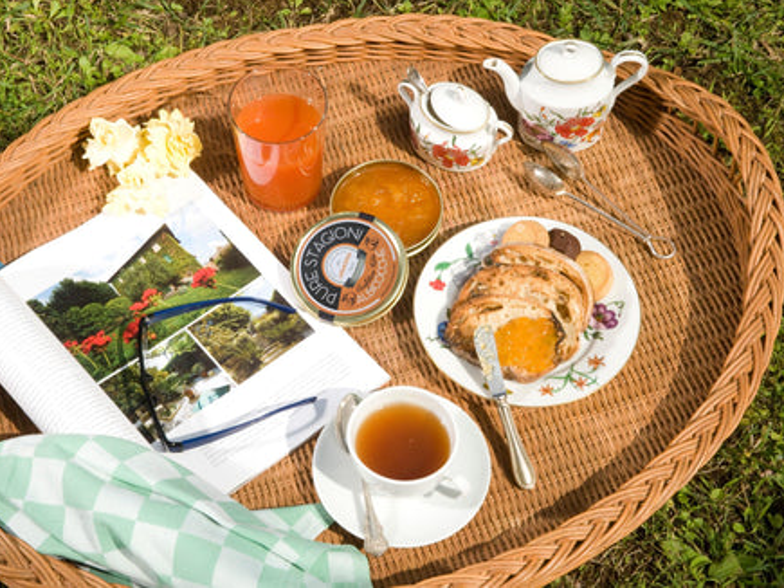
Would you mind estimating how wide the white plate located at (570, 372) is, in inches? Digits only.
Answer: 7.6
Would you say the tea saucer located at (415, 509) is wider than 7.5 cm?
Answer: yes
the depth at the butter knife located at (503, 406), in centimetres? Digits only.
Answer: 102.0
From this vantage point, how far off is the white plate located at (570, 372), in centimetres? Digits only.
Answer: 103.2
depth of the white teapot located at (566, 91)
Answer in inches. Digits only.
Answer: 42.4
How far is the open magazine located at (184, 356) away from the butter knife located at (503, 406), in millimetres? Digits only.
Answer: 286
